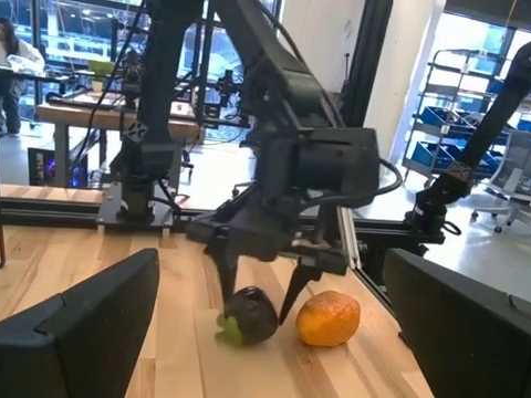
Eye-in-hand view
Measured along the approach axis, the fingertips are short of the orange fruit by 9.2 in.
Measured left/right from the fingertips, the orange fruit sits 3.2 in right.
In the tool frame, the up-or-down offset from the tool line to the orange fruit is 8.0 in down.
